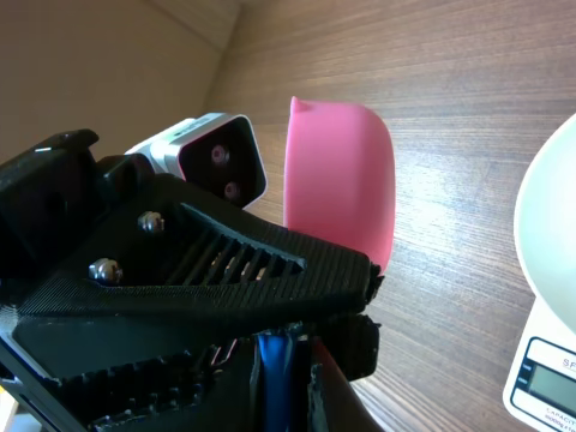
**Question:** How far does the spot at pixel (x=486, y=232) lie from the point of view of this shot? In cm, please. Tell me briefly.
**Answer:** From the viewpoint of this photo, the spot at pixel (x=486, y=232) is 34.8 cm away.

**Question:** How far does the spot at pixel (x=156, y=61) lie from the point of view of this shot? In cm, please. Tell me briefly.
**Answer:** From the viewpoint of this photo, the spot at pixel (x=156, y=61) is 76.4 cm away.

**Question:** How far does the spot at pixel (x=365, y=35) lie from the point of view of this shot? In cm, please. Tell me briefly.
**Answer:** From the viewpoint of this photo, the spot at pixel (x=365, y=35) is 53.3 cm away.

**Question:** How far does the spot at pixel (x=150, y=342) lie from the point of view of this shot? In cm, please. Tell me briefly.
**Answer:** From the viewpoint of this photo, the spot at pixel (x=150, y=342) is 8.5 cm away.

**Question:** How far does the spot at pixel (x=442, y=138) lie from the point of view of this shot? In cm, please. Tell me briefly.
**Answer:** From the viewpoint of this photo, the spot at pixel (x=442, y=138) is 40.6 cm away.

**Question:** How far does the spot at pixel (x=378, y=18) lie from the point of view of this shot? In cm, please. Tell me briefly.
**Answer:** From the viewpoint of this photo, the spot at pixel (x=378, y=18) is 52.2 cm away.

